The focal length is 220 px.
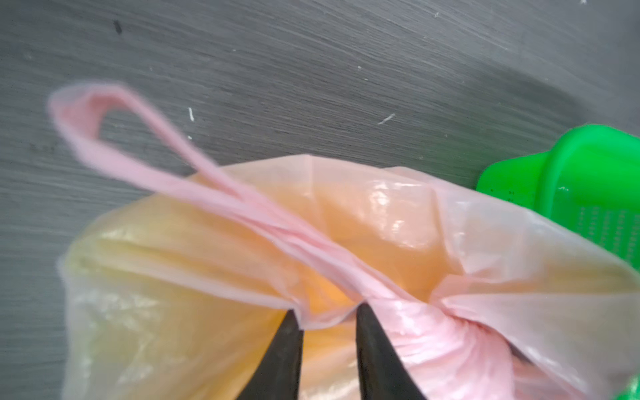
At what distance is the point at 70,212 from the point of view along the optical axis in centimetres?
16.8

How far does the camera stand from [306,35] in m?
0.207

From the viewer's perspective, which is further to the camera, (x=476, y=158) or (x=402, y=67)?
(x=476, y=158)

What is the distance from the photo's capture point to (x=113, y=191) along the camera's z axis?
174 millimetres

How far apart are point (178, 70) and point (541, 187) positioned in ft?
1.027

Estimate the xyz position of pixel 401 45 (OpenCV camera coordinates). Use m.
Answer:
(0.078, -0.145, 0.238)

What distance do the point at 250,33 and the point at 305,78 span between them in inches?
2.24

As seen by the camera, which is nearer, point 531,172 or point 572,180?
point 531,172

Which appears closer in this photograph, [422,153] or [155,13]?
[155,13]

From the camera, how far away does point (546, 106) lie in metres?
0.319

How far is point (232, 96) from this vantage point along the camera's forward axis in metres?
0.194

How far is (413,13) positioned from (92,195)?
333mm

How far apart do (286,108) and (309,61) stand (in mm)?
47

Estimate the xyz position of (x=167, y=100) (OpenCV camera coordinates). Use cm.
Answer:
(-13.0, -6.8, 17.9)

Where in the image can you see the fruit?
[391,242]

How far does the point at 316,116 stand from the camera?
219mm

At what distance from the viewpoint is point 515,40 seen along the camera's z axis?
0.287m

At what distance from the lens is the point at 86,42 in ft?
0.527
